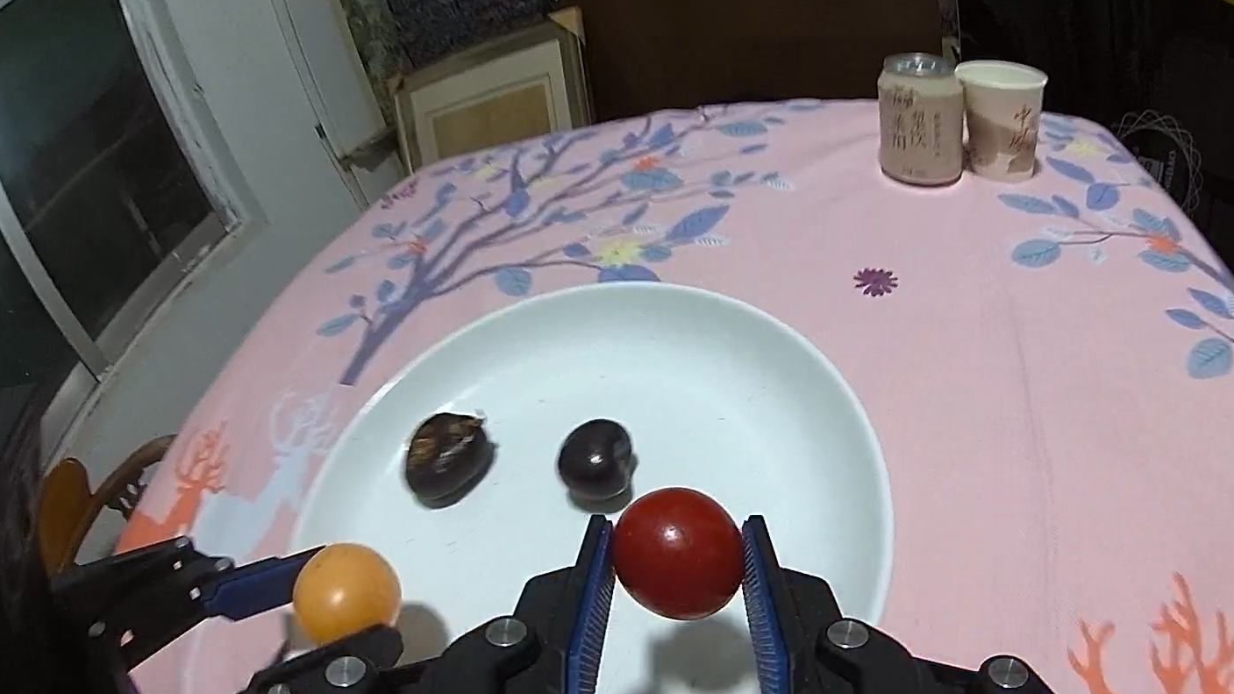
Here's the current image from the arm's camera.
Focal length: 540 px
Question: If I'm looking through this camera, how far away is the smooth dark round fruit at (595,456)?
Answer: I'd say 0.208 m.

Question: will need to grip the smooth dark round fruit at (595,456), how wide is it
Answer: Somewhere near 0.031 m.

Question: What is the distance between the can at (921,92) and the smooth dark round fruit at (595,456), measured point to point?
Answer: It's about 0.318 m.

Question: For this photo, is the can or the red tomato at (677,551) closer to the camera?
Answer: The red tomato is closer to the camera.

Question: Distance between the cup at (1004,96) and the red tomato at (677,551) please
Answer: Close to 0.376 m.

